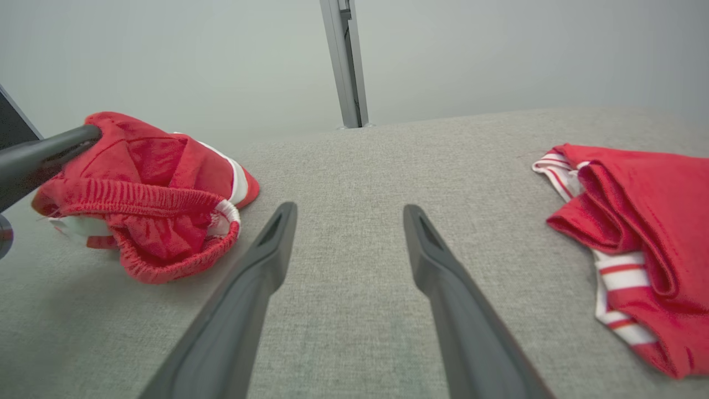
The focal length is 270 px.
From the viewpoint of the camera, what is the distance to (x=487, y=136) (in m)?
0.29

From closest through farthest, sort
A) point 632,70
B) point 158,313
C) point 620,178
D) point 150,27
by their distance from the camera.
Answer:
point 620,178 < point 158,313 < point 632,70 < point 150,27

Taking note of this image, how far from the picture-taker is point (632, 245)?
0.14m

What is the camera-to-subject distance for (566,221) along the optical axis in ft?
0.56

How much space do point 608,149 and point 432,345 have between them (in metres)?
0.22

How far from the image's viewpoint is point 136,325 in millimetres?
168

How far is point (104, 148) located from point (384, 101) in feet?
1.84

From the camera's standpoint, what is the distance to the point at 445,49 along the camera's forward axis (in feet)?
1.80

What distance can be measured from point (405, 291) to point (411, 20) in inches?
21.70

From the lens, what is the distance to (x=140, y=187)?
0.15 m

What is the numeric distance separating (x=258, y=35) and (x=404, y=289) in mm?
620

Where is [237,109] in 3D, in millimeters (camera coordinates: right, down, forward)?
(-286, -217, 678)

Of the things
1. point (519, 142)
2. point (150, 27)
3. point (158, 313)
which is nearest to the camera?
point (158, 313)

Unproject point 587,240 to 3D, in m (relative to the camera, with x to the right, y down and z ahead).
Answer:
(0.140, 0.026, 0.157)

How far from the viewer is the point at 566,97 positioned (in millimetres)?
564

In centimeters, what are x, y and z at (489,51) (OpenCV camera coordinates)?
(27.5, -29.2, 54.0)

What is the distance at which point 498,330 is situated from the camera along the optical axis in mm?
61

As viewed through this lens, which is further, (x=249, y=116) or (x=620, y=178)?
(x=249, y=116)

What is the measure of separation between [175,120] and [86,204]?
0.70 meters

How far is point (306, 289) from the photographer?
0.555 ft

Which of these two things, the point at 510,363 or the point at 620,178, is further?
the point at 620,178

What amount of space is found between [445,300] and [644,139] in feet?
1.08

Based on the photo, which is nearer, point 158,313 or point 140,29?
point 158,313
